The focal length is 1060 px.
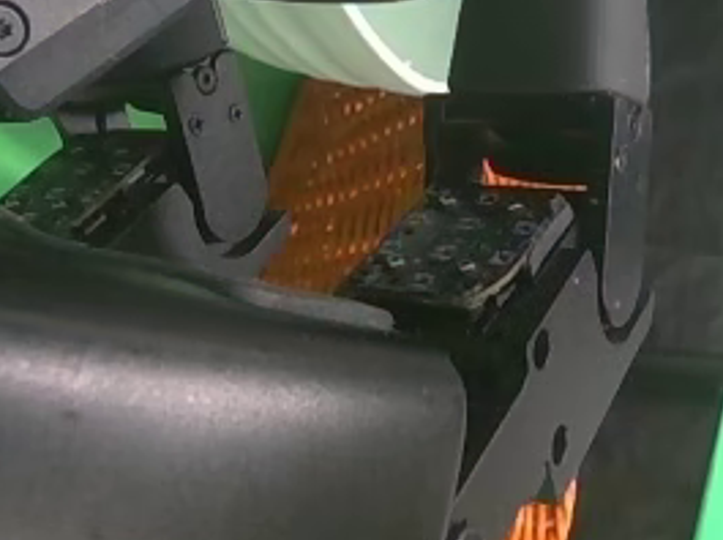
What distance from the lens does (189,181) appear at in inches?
6.69

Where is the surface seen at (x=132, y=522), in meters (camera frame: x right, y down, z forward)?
(-0.017, 0.019, 0.085)

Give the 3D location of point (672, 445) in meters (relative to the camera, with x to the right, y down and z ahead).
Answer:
(0.265, 0.149, 0.907)

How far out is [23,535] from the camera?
7.8 cm

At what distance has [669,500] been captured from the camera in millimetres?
889

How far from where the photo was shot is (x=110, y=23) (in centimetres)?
11.4

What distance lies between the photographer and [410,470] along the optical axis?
10.8 centimetres

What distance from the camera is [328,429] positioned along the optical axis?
0.10m

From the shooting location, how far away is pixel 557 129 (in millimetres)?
157

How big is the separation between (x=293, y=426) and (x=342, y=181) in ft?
0.81

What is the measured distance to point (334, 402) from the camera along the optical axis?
9.9cm

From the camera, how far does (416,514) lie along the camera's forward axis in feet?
0.36

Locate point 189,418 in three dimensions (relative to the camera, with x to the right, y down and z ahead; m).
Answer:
(-0.013, 0.011, 0.088)
